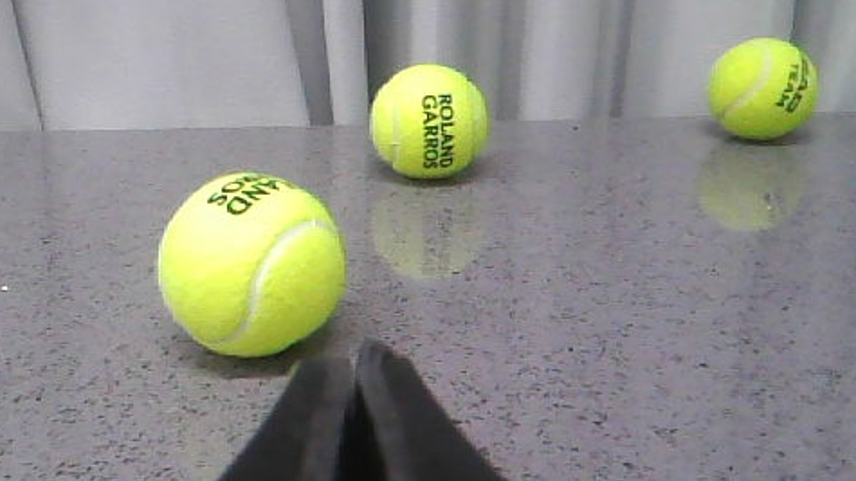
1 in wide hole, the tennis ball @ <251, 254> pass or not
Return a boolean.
False
